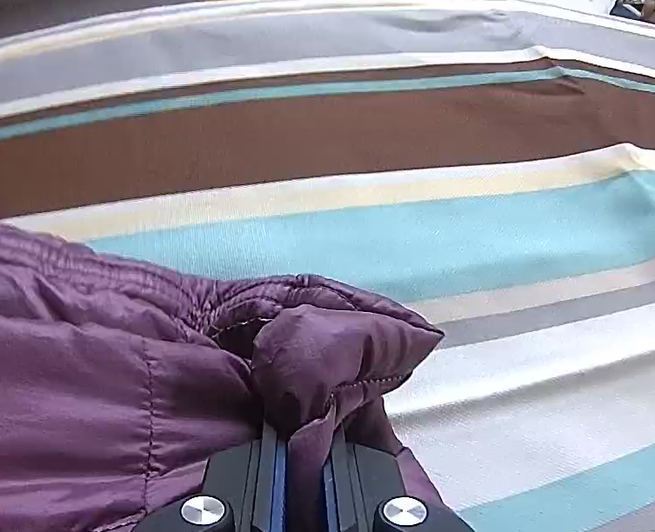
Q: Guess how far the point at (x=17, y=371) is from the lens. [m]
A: about 0.11 metres
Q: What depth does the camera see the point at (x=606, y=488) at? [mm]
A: about 127 millimetres
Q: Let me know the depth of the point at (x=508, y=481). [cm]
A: about 13 centimetres
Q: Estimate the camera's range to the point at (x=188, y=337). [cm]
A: about 13 centimetres
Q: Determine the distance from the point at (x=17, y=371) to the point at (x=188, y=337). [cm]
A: about 4 centimetres
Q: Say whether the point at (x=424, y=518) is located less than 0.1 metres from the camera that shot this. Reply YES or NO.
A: YES
